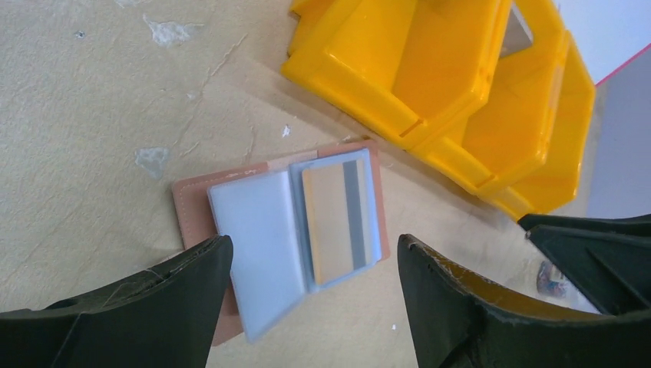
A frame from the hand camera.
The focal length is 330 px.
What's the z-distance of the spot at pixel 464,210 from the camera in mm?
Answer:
372
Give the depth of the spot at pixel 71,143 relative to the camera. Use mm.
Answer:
155
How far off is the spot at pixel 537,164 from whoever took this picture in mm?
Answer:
298
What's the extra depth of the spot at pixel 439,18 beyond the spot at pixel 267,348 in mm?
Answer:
38
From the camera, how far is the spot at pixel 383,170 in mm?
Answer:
286
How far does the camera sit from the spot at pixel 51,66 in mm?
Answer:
149
